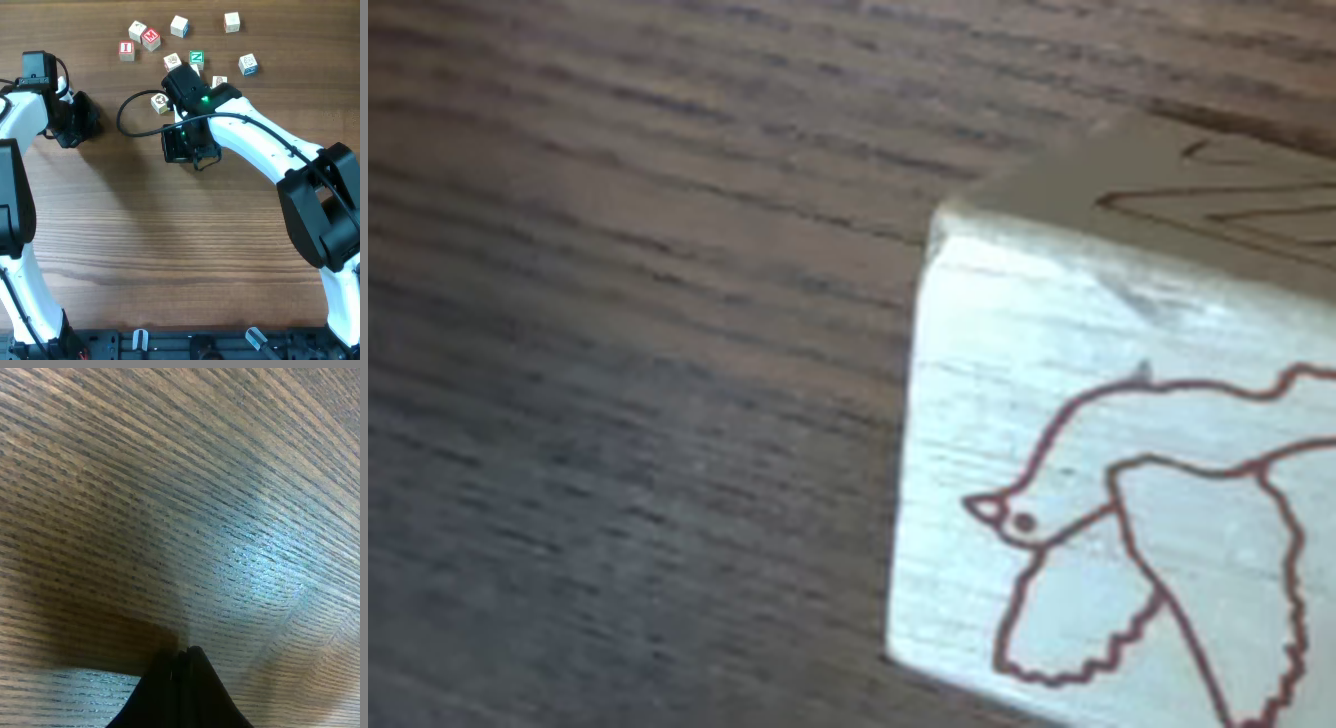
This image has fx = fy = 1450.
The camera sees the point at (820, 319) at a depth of 12 cm.
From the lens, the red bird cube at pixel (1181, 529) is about 7 cm away.
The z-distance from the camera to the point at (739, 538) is 13 cm.
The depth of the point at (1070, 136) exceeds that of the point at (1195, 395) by 3 cm.
